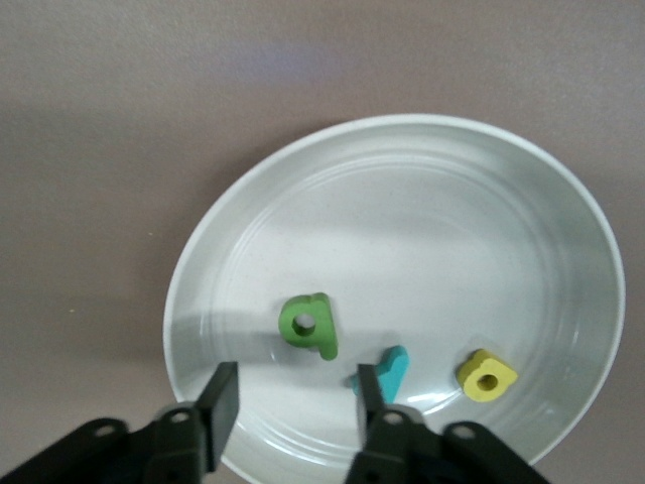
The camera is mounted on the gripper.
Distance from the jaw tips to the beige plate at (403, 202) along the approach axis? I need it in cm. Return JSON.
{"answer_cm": 1.5}
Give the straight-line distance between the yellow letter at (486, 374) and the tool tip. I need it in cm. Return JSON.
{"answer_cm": 10.3}
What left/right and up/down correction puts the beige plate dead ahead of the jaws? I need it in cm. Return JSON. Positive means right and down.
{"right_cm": 4.5, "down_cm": -7.7}
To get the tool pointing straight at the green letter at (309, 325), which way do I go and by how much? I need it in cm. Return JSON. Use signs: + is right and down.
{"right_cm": 0.4, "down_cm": -1.8}
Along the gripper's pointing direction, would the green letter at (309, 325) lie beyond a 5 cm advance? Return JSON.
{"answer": false}
